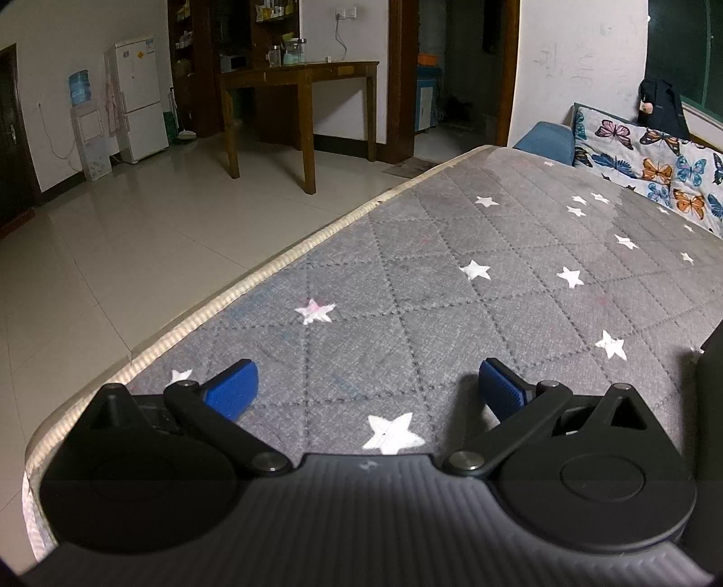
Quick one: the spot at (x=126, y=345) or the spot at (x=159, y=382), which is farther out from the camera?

spot at (x=126, y=345)

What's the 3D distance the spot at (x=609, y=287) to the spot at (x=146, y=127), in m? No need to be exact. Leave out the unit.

4.1

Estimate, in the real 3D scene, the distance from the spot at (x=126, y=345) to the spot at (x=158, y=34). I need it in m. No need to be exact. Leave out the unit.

3.8

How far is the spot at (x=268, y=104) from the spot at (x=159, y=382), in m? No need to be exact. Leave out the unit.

3.3

